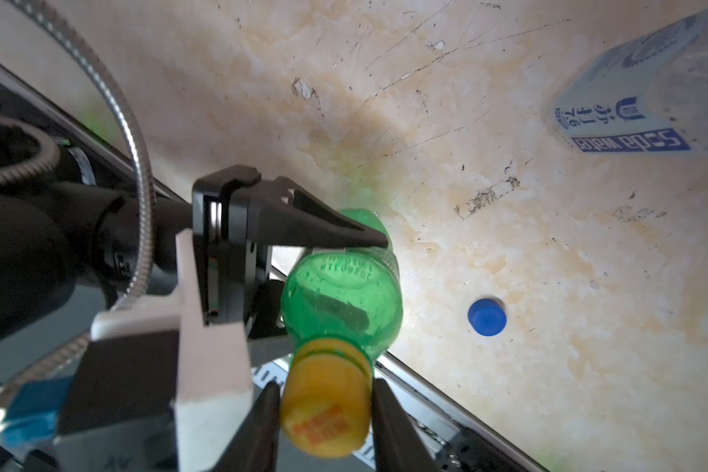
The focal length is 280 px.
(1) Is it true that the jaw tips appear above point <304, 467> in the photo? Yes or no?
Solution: yes
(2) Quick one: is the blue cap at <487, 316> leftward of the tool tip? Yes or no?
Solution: no
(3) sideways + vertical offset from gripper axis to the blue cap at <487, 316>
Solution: right 15.6 centimetres / down 9.3 centimetres
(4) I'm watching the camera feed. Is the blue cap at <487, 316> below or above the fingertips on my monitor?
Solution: above
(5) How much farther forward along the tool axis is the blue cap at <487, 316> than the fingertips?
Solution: 15.0 centimetres
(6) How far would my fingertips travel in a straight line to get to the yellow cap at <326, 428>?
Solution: 1.4 centimetres
